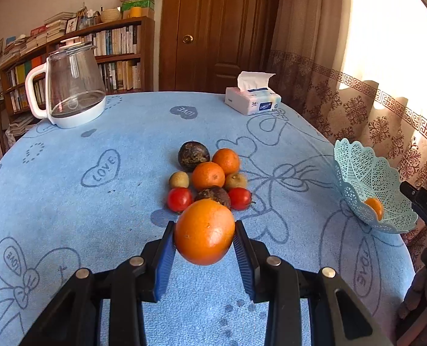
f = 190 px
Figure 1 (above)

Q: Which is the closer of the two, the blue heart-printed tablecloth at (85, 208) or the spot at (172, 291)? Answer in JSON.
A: {"value": "spot at (172, 291)"}
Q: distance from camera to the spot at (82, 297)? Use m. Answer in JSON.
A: {"value_m": 0.046}
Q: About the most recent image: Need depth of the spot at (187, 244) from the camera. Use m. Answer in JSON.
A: {"value_m": 0.094}
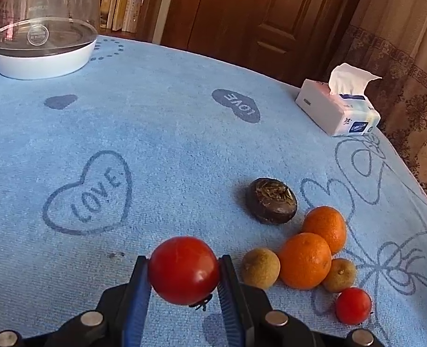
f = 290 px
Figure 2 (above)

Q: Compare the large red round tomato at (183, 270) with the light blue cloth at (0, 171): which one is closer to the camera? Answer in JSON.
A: {"value": "large red round tomato"}
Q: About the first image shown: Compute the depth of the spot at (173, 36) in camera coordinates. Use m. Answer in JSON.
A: {"value_m": 1.058}
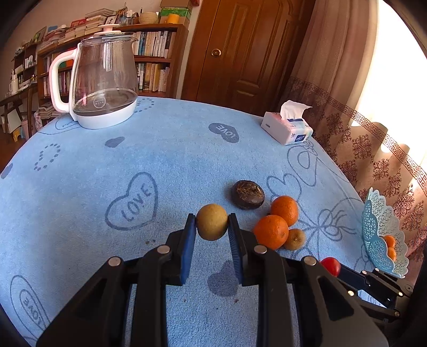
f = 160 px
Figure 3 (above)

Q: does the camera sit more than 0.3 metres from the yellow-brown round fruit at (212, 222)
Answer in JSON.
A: {"value": false}
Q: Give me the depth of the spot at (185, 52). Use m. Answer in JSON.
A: {"value_m": 0.987}
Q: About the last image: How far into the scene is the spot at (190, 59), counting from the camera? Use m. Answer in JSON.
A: {"value_m": 1.036}
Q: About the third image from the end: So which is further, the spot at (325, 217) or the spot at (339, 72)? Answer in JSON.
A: {"value": "spot at (339, 72)"}
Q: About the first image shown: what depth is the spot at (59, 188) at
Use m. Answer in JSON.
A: {"value_m": 0.196}
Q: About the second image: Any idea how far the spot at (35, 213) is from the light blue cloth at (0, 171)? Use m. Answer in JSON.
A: {"value_m": 0.050}
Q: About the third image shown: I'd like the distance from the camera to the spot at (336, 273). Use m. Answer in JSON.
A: {"value_m": 0.110}
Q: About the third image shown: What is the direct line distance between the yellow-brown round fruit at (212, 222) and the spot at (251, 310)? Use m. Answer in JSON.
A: {"value_m": 0.098}
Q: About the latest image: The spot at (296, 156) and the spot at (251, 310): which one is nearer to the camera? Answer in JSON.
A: {"value": "spot at (251, 310)"}
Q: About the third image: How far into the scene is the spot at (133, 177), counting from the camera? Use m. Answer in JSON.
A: {"value_m": 0.190}
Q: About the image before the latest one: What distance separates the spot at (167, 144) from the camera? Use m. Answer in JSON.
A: {"value_m": 0.254}
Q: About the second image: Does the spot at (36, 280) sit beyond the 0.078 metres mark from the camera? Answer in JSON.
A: {"value": true}
